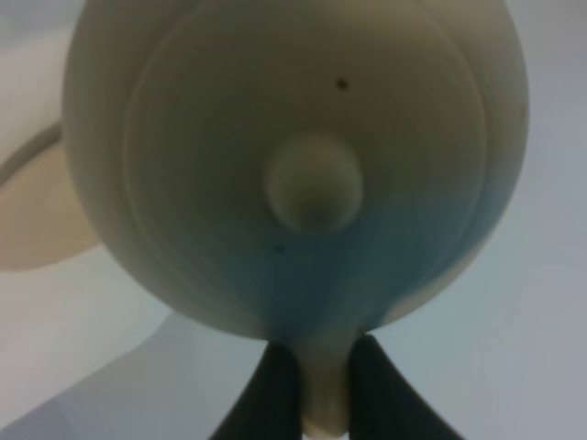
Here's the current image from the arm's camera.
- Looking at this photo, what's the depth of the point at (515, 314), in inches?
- About 16 inches.
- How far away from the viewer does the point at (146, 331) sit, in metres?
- About 0.58 metres.
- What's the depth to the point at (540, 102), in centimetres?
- About 35 centimetres.
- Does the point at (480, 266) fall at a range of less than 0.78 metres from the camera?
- Yes.
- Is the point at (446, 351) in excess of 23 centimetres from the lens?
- Yes.
